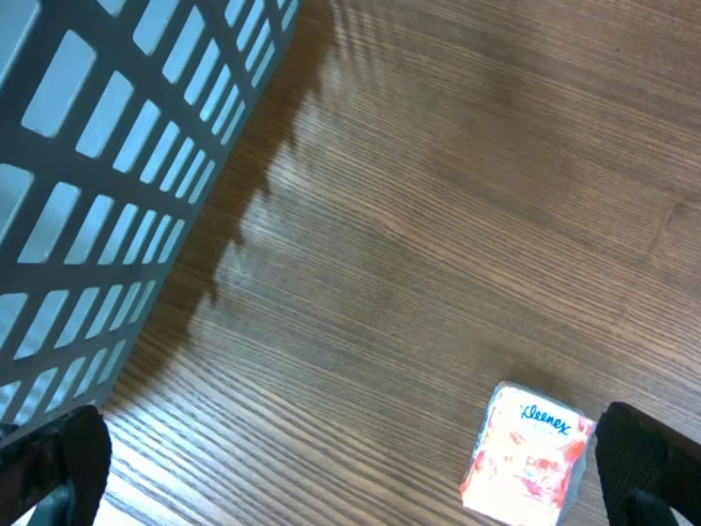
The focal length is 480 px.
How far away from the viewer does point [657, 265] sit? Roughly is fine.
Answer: I'd estimate 29 centimeters.
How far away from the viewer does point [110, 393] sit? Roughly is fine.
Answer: I'd estimate 30 centimeters.
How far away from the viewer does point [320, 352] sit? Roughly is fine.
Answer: I'd estimate 30 centimeters.
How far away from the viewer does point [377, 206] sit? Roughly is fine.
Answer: I'd estimate 30 centimeters.
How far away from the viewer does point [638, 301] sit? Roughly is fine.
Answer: I'd estimate 29 centimeters.
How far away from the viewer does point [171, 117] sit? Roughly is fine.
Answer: I'd estimate 19 centimeters.
